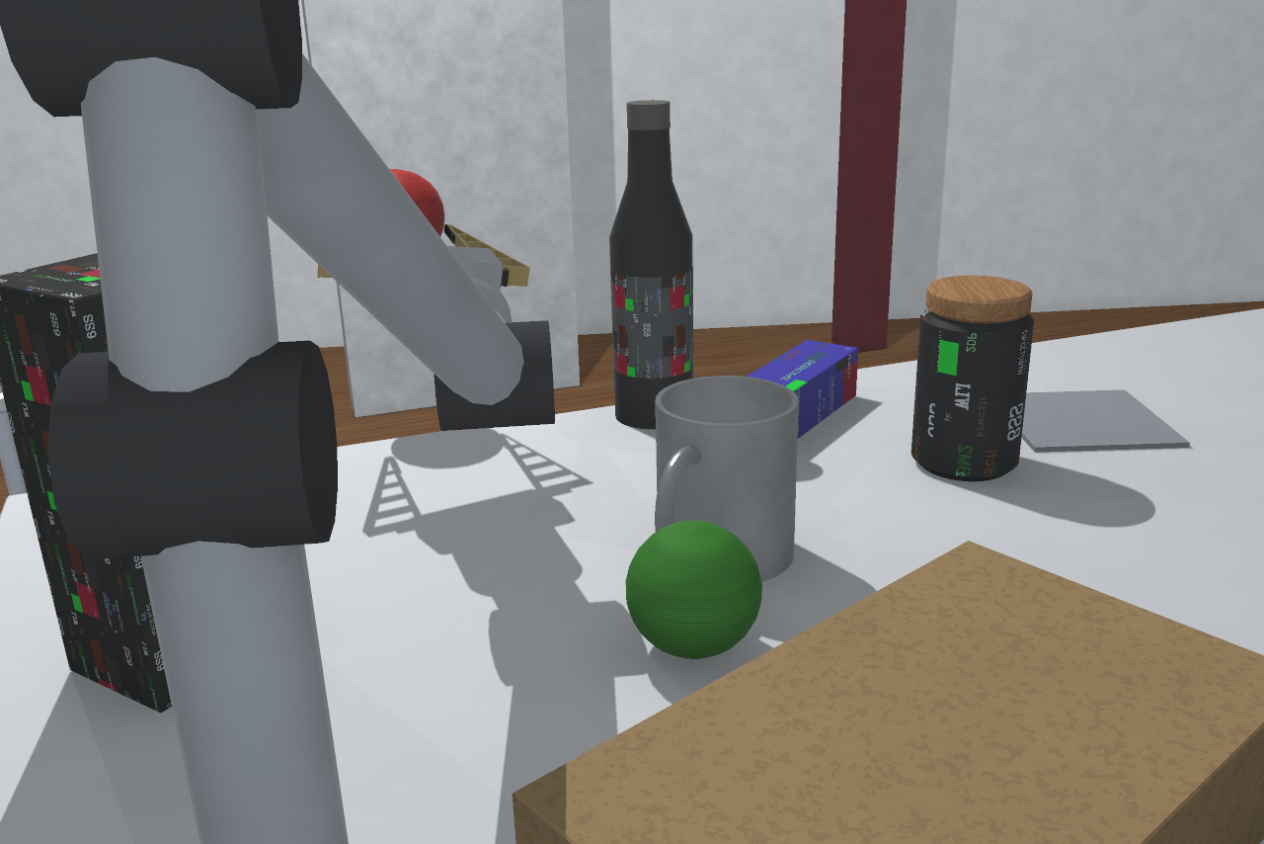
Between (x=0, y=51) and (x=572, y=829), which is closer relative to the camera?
(x=572, y=829)

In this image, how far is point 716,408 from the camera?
2.189ft

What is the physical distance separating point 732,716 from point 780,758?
1.10 inches

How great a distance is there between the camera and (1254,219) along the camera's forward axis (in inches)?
134.54

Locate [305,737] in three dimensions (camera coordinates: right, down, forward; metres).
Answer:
(-0.094, 0.091, 0.327)

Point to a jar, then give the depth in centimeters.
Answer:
[972, 377], 71.2 centimeters

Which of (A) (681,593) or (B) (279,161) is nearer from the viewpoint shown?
(B) (279,161)

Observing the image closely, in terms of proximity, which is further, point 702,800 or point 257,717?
point 702,800

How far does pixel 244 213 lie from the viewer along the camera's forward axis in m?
0.289

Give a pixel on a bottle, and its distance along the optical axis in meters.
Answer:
(650, 272), 0.799 meters

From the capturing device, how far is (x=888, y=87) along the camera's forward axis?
9.519 feet

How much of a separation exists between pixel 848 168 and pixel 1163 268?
1.148 m

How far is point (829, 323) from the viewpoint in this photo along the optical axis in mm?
3413

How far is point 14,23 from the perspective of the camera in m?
0.265

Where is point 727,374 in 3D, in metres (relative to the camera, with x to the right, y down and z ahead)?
(0.252, -0.127, 3.011)

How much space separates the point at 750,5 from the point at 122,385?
9.975 feet

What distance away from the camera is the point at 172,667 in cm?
31.2

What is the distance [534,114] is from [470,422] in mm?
2207

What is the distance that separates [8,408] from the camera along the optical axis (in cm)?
51.2
